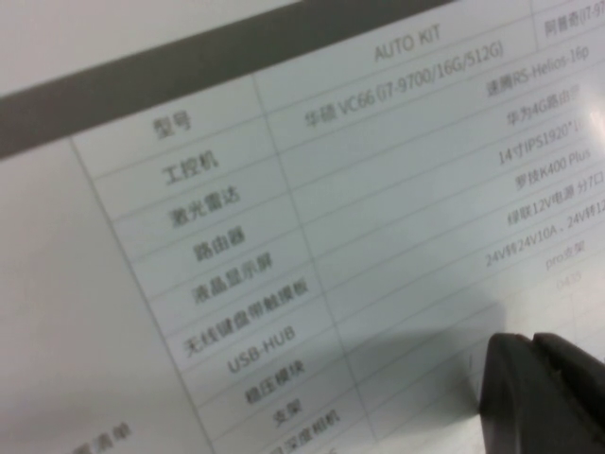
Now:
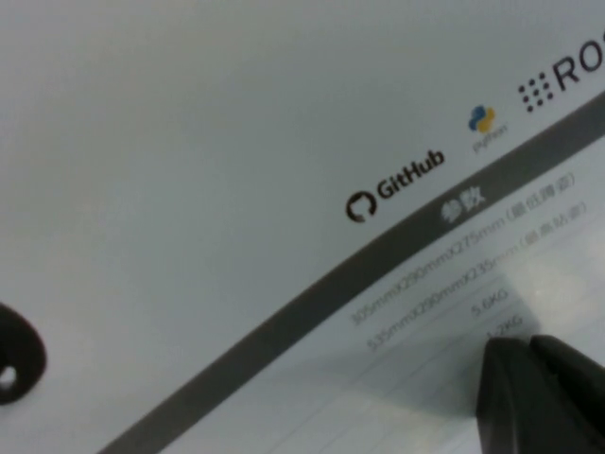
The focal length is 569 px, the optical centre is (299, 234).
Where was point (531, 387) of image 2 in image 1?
on the gripper
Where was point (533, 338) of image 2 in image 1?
on the gripper
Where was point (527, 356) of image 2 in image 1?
on the gripper
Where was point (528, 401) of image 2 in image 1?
on the gripper
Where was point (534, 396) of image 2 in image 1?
on the gripper
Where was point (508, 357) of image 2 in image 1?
on the gripper
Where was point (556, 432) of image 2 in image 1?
on the gripper
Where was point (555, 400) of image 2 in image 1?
on the gripper
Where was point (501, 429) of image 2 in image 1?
on the gripper
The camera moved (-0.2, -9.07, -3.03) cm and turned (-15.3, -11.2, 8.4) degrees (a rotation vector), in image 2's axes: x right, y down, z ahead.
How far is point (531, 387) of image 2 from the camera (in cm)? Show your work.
In image 1: it moves with the camera, so can't triangulate
Depth ≈ 8.9 cm
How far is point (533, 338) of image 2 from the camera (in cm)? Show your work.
In image 1: it moves with the camera, so can't triangulate
Depth ≈ 10.9 cm
